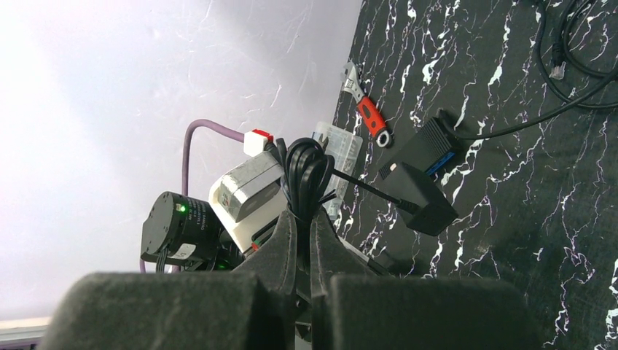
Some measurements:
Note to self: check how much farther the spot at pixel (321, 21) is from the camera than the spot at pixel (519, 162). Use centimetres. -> around 33.2 centimeters
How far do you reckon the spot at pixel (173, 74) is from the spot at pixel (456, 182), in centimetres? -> around 55.8 centimeters
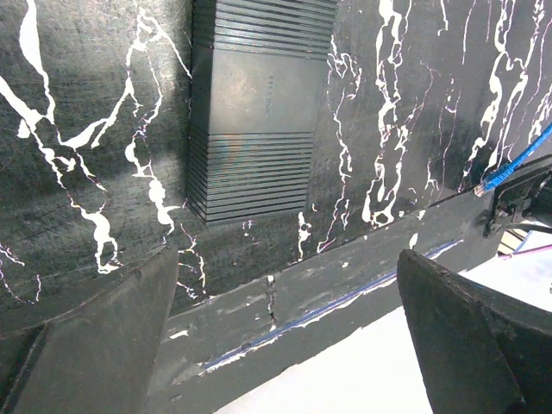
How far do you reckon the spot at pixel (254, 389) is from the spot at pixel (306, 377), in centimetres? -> around 6.4 centimeters
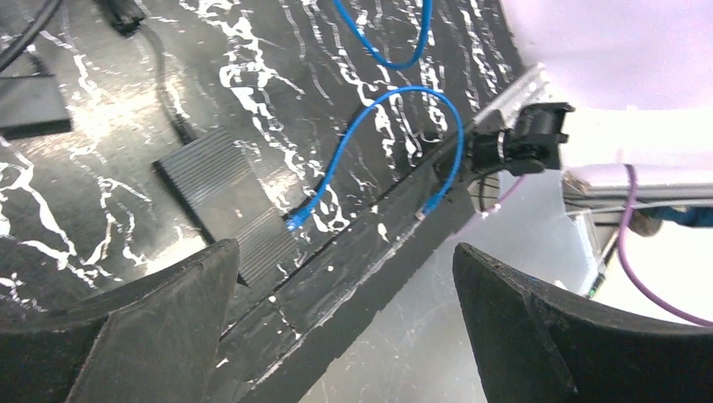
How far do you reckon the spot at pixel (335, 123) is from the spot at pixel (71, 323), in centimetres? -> around 38.6 centimeters
